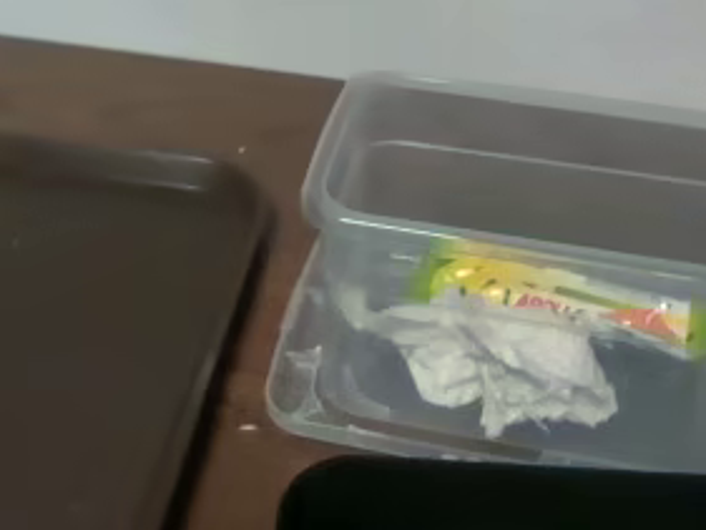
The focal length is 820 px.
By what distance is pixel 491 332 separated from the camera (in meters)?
0.33

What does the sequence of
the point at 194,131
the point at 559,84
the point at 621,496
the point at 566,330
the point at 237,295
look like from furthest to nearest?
1. the point at 559,84
2. the point at 194,131
3. the point at 237,295
4. the point at 566,330
5. the point at 621,496

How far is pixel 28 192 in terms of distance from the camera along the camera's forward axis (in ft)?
1.47

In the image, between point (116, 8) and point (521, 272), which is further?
point (116, 8)

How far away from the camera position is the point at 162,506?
289 mm

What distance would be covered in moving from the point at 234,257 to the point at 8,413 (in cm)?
13.5

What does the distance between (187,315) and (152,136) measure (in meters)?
0.18

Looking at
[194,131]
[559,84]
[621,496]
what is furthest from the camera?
[559,84]

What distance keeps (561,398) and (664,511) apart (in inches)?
2.19

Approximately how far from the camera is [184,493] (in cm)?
30.1

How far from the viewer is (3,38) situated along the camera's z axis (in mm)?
625

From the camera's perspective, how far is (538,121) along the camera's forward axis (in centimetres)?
35.3

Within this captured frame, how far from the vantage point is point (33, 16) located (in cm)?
61.6

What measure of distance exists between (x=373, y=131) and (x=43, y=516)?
0.20m

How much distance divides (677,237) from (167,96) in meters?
0.35

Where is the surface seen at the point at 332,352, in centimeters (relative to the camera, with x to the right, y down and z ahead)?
(-0.8, 3.6, 34.9)

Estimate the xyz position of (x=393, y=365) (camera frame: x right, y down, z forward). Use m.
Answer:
(0.016, 0.041, 0.341)

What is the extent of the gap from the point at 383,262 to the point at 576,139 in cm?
10.1

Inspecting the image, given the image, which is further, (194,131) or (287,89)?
(287,89)

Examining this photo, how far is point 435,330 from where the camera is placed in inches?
13.01

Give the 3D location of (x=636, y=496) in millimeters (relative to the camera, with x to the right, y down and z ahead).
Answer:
(92, 74, 272)

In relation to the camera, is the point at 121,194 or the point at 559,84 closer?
the point at 121,194

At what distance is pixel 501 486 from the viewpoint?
11.05 inches
